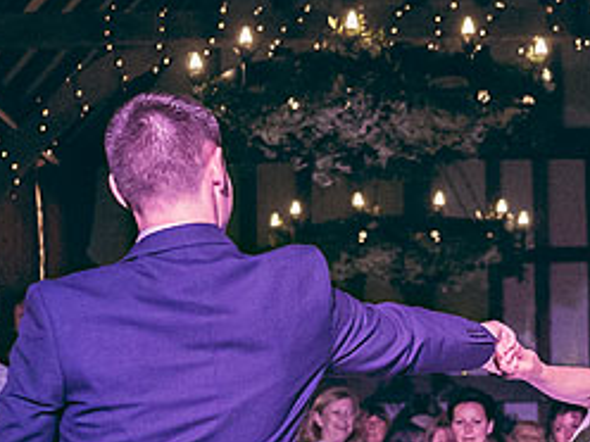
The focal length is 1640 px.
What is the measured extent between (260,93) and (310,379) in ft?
23.5

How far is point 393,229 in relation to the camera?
1059 centimetres

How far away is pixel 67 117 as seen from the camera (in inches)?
559

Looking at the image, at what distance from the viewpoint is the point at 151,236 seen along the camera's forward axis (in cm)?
235

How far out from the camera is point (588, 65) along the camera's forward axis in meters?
17.0

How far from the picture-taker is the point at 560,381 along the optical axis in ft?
10.1

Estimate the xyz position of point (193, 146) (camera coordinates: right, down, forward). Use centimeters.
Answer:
(-14, -11, 236)

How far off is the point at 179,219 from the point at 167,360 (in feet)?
0.77

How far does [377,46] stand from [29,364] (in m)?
6.94

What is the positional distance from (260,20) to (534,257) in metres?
5.73

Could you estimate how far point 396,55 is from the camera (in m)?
9.34

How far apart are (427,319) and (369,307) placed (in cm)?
11

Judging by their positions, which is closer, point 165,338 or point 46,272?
point 165,338

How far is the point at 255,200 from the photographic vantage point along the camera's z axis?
1734 centimetres

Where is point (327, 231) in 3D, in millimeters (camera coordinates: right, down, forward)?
(209, 69, 10611)

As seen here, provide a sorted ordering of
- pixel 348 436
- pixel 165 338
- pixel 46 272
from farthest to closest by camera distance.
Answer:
pixel 46 272 → pixel 348 436 → pixel 165 338

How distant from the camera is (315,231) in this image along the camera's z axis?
35.2ft

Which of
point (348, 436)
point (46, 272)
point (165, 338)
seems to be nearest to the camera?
point (165, 338)

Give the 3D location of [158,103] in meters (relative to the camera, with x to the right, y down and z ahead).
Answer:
(-0.20, -0.17, 2.38)

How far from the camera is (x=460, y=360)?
2549mm

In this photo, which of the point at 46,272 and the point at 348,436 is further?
the point at 46,272

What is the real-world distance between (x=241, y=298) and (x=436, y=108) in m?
7.22
